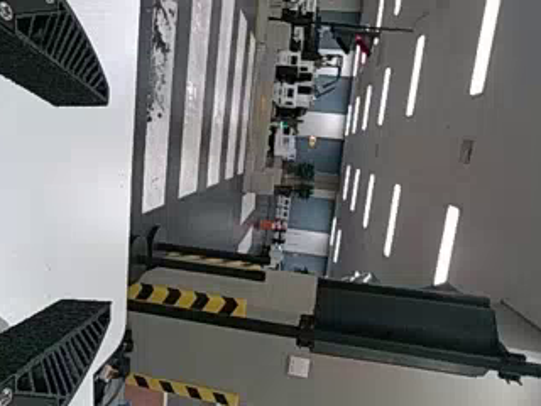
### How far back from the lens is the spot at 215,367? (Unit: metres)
2.37 m

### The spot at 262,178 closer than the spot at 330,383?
no

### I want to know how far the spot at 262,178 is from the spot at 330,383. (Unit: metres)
4.81 m

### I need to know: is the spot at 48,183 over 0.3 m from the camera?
yes

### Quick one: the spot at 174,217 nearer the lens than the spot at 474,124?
yes

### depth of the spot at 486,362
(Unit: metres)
1.43 m

